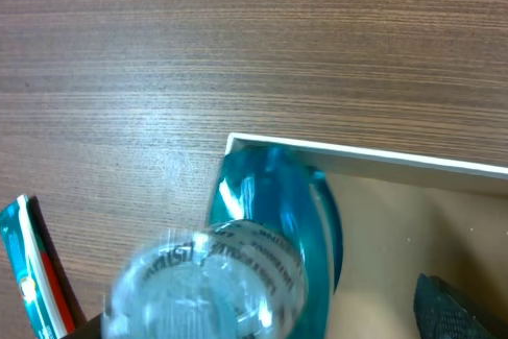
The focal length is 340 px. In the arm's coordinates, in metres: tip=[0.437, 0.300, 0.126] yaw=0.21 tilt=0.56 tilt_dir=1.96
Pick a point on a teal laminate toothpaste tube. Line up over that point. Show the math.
Teal laminate toothpaste tube: at (50, 317)
Where the gripper would land: (304, 289)
Offset right in the picture: about -0.190 m
Offset up in the picture: about -0.053 m
Picture right, in the arm's axes = (cos(yaw), sin(yaw)) = (cos(0.21), sin(0.21)) = (0.978, 0.208)
Picture up, in the arm's axes = (-sin(yaw), cos(yaw)) = (-0.208, 0.978)
Move = offset right * picture right + offset up * picture up = -0.190 * (0.978, 0.208) + (-0.053) * (-0.208, 0.978) = (-0.175, -0.091) m
Target = tip + move = (0.437, 0.300) + (-0.175, -0.091) = (0.262, 0.209) m
Length of the move = sqrt((-0.175)^2 + (-0.091)^2) = 0.197 m
Lined up to begin with (within 0.02 m)? 0.197 >= 0.02, so no
